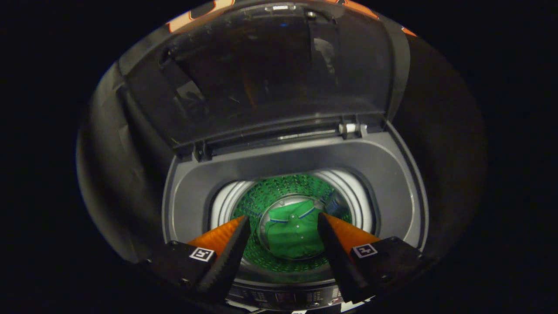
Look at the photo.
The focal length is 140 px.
Of the point at (345, 215) and the point at (389, 220), which lies nearer to the camera? Reply in plain English.
Answer:
The point at (389, 220), by the look of it.
Find the depth of the point at (336, 145). Round it. Reply in plain English.
Answer:
It's 18 cm away.
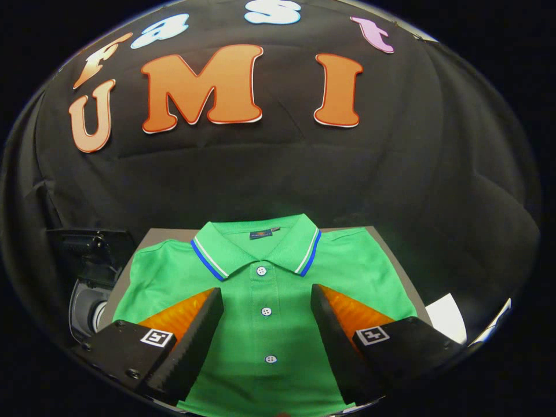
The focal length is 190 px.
Of the point at (419, 164) and the point at (245, 135), which lies nearer to the camera? Reply in plain English.
Answer:
The point at (245, 135), by the look of it.
Find the depth of the point at (384, 124). Round it. Reply in plain English.
Answer:
It's 53 cm away.
